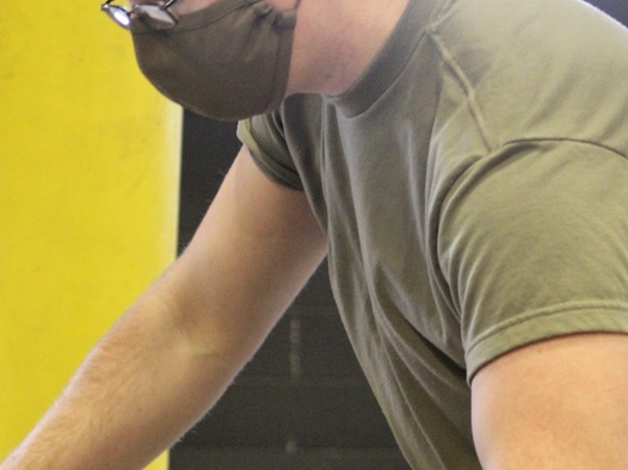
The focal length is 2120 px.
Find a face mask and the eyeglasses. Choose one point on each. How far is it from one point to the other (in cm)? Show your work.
Face mask: at (222, 56), depth ≈ 172.5 cm
Eyeglasses: at (162, 8), depth ≈ 172.5 cm
Gap across the image ≈ 6.2 cm
Depth gap = 172.5 - 172.5 = 0.0 cm
Straight-line distance = sqrt(gap across the image^2 + depth gap^2) = sqrt(6.2^2 + 0.0^2) = 6.2 cm
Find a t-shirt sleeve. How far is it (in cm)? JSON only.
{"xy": [548, 243], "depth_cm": 149.6}
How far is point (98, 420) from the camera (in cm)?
193.1
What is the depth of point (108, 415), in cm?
193.5
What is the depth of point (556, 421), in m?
1.467
